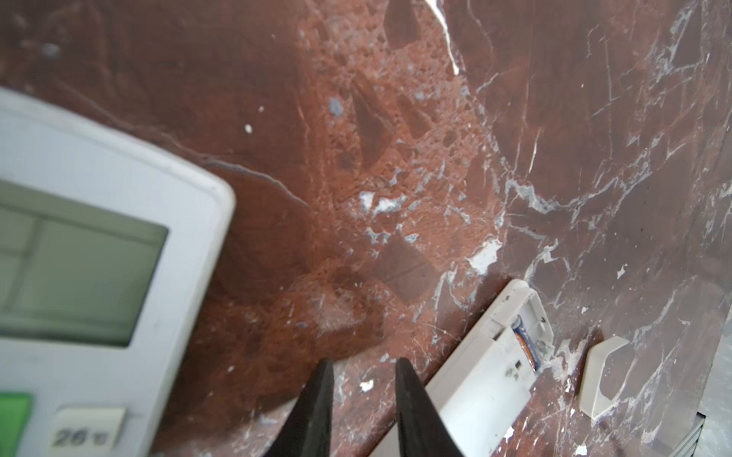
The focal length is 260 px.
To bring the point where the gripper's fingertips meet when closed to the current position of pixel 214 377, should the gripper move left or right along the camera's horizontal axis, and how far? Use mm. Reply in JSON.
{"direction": "left", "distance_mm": 47}

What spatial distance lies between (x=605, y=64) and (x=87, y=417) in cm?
24.1

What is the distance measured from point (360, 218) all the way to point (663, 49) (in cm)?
22.9

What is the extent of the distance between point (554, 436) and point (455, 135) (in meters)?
0.236

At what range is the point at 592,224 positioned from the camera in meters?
0.166

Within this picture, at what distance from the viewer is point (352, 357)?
0.102 m

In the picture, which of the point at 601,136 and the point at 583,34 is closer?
the point at 583,34

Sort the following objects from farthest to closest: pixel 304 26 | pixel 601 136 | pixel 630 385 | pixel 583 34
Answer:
pixel 630 385
pixel 601 136
pixel 583 34
pixel 304 26

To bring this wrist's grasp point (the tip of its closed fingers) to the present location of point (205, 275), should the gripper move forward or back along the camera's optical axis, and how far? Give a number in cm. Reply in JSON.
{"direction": "back", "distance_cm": 3.3}

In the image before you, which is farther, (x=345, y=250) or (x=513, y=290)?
(x=513, y=290)

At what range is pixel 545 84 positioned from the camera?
122 millimetres

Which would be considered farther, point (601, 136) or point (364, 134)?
point (601, 136)

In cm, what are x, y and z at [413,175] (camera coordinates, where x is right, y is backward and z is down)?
(1.9, -9.9, -1.9)

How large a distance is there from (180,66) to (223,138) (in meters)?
0.018

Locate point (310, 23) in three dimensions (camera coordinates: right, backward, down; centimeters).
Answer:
(-1.6, -7.4, -5.5)

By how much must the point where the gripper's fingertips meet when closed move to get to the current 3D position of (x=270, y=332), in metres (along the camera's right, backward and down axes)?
(-0.031, 0.008, -0.018)

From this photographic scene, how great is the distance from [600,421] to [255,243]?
0.339 m

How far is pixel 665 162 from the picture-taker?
19.5cm

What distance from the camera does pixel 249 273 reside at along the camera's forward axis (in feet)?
0.261

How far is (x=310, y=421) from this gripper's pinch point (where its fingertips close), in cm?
3.2

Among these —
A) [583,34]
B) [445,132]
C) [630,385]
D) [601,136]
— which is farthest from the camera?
[630,385]

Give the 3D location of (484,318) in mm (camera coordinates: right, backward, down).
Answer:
(60, -129, 42)

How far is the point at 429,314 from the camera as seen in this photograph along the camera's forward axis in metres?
0.116

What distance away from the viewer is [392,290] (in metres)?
0.105

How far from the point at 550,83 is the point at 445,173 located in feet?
0.241

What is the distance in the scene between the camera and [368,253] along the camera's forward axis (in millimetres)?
97

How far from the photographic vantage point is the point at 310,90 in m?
0.078
